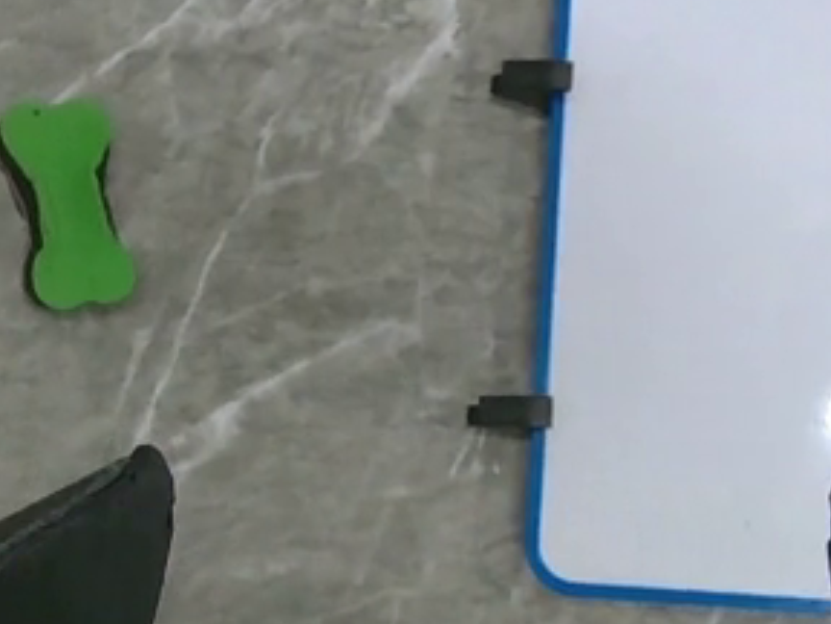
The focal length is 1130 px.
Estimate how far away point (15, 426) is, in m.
0.400
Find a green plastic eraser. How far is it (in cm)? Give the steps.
Pixel: (50, 145)
Edge pixels: (47, 104), (81, 303)
Apparent size = sqrt((81 - 47)^2 + (303 - 104)^2) = 202 px
Physical size: about 7.2 cm
Depth = focal length * physical size / apparent size = 1130 * 7.2 / 202 = 40.3 cm
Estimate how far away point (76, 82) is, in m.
0.419
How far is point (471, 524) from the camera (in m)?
0.487
